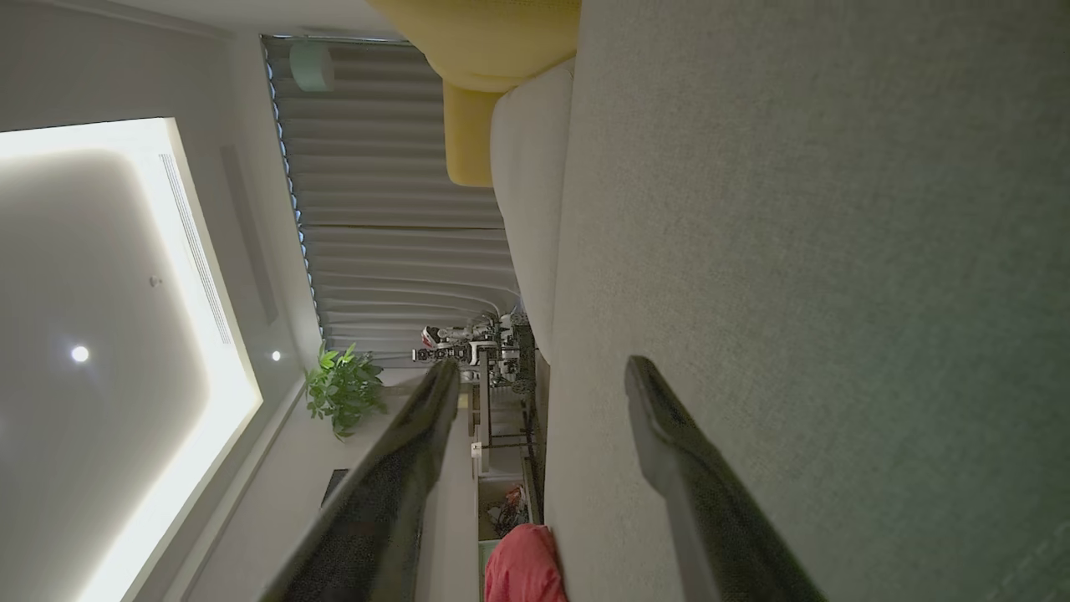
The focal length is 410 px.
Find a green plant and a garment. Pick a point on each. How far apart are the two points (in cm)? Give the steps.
Green plant: at (343, 385), depth ≈ 363.1 cm
Garment: at (522, 565), depth ≈ 48.9 cm
Gap across the image ≈ 168.3 cm
Depth gap = 363.1 - 48.9 = 314.2 cm
Distance = √(gap across the image² + depth gap²) = √(168.3² + 314.2²) = 356.4 cm
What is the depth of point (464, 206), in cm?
386.1
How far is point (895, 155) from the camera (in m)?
0.10
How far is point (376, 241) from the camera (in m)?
3.93
